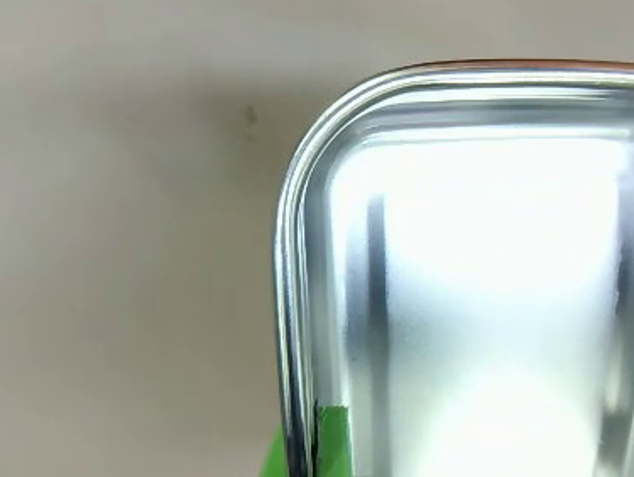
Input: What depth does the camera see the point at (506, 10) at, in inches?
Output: 13.0 inches
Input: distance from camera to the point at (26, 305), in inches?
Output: 12.4 inches
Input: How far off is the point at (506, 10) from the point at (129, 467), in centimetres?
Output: 35.1 centimetres
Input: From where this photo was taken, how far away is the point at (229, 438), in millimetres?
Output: 342 millimetres
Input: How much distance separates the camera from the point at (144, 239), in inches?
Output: 12.6 inches
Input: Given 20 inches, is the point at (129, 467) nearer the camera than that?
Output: Yes
